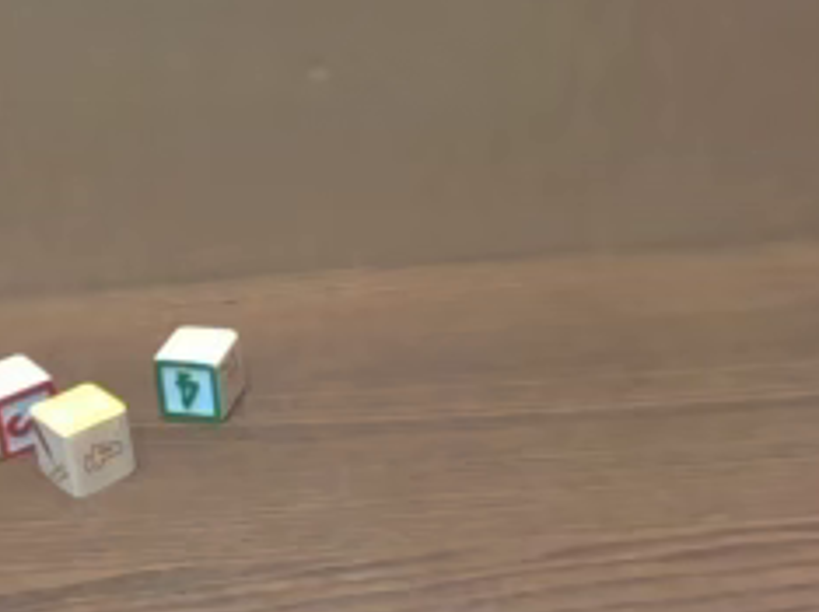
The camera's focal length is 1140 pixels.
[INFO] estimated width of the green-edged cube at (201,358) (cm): 4
